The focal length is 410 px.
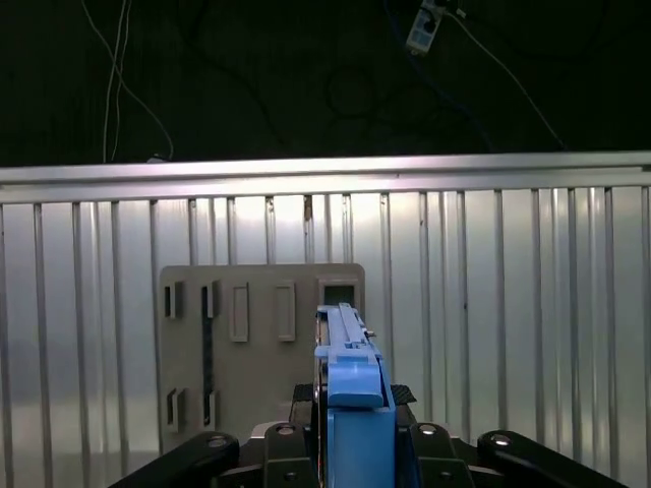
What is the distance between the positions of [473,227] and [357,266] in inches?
5.10

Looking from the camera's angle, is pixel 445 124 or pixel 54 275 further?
pixel 445 124

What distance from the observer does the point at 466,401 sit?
42.3 cm

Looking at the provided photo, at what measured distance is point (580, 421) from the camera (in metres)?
0.425

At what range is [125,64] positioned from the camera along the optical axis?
1231mm

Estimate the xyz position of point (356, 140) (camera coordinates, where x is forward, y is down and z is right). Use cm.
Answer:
(123.6, -33.0, 10.2)

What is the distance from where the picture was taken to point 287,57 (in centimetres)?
122.8

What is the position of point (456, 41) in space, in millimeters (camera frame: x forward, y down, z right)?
(1243, -644, 414)

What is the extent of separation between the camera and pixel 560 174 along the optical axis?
1.387 feet

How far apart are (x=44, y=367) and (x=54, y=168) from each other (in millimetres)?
207

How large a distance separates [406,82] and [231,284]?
1054 millimetres

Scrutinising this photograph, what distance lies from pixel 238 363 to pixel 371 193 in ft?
0.727

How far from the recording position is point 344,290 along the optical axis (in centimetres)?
40.0

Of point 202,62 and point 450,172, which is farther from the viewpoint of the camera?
point 202,62

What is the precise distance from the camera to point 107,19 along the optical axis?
123.1 centimetres

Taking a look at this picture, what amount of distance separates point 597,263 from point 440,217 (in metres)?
0.175

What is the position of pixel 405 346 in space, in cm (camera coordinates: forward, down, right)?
(42.2, 10.2, 8.6)

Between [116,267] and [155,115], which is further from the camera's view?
[155,115]

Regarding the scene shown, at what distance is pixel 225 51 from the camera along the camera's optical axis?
1.227 meters

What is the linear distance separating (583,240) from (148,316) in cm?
46.4

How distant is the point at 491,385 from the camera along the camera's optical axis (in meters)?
0.423
